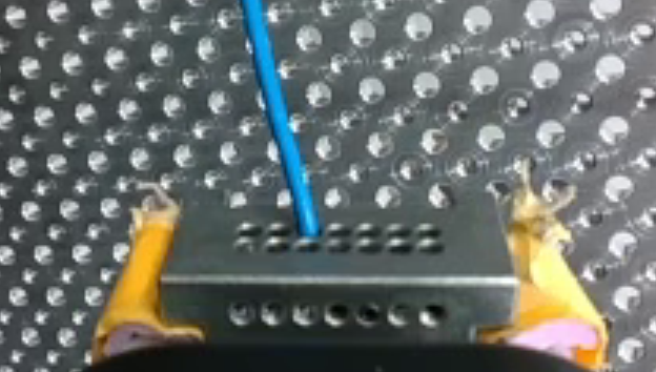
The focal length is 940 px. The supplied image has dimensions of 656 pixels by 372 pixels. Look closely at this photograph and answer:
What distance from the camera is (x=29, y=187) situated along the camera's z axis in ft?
1.297

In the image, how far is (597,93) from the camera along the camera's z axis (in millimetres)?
301

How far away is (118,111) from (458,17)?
14.0cm

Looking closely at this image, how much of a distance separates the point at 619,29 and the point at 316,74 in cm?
10.3

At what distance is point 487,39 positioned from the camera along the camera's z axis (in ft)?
1.007

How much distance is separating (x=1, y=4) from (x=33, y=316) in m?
0.139

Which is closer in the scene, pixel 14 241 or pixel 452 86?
pixel 452 86

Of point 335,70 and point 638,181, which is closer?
point 638,181

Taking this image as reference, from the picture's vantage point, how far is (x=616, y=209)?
312 millimetres

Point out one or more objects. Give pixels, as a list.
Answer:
- connector (332, 275)
- blue cable (257, 20)

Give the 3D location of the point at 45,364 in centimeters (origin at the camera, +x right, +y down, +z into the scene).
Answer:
(-12.8, 8.1, 42.9)

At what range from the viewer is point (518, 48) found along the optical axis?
0.998 feet

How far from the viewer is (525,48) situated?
0.996ft

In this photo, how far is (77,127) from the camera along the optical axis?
37.6cm

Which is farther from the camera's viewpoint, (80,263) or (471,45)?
(80,263)

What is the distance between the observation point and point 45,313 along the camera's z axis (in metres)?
0.421

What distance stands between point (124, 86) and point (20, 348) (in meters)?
0.146

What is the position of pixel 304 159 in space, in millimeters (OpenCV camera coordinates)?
(-9, -10, 346)
